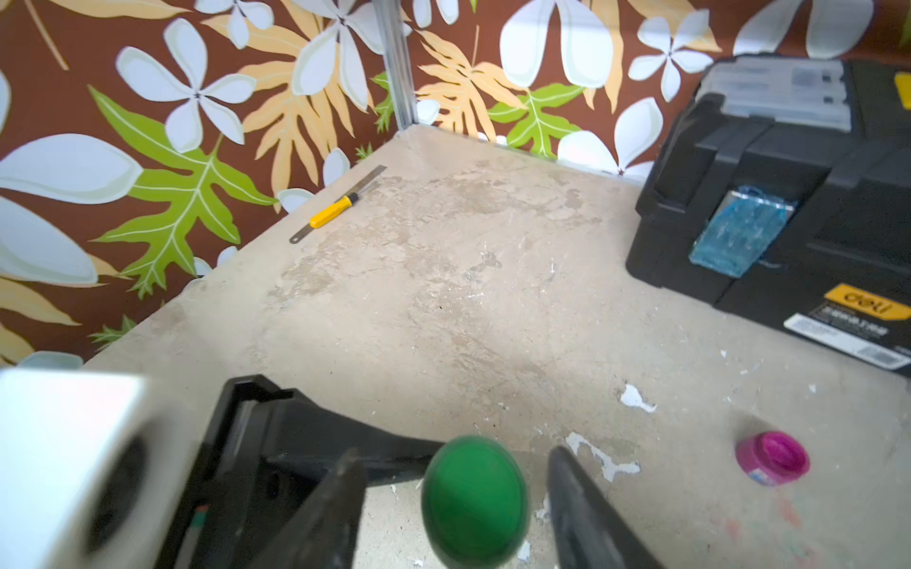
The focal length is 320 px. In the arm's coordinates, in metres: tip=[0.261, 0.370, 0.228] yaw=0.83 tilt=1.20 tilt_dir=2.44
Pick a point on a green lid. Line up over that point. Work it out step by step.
Green lid: at (472, 496)
Spot straight below the gripper: (457, 470)
Gap right in the image ~ 0.005 m
Gap up in the image ~ -0.007 m
Image right, in the arm's axes = (cos(yaw), sin(yaw)) = (cos(0.83), sin(0.83)) = (0.675, 0.738)
Image up, in the arm's axes = (-sin(yaw), cos(yaw)) = (-0.738, 0.675)
Move = gap right * image right + gap up * image up = 0.005 * (0.675, 0.738) + (-0.007) * (-0.738, 0.675) = (0.009, -0.001) m
Target = tip + move = (0.261, 0.370) + (0.009, -0.001) = (0.270, 0.369) m
Distance to move = sqrt(0.009**2 + (-0.001)**2) = 0.009 m
Lined up before the move (within 0.02 m)? 0.009 < 0.02, so yes
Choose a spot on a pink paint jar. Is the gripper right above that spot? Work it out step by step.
Pink paint jar: at (773, 459)
Spot straight below the gripper: (457, 470)
Gap right in the image ~ 0.234 m
Gap up in the image ~ 0.049 m
Image right, in the arm's axes = (cos(yaw), sin(yaw)) = (cos(0.83), sin(0.83)) = (0.675, 0.738)
Image up, in the arm's axes = (-sin(yaw), cos(yaw)) = (-0.738, 0.675)
Move = gap right * image right + gap up * image up = 0.234 * (0.675, 0.738) + 0.049 * (-0.738, 0.675) = (0.122, 0.206) m
Target = tip + move = (0.261, 0.370) + (0.122, 0.206) = (0.383, 0.576) m
Distance to move = sqrt(0.122**2 + 0.206**2) = 0.239 m
Lined up (within 0.02 m)? 0.239 >= 0.02, so no
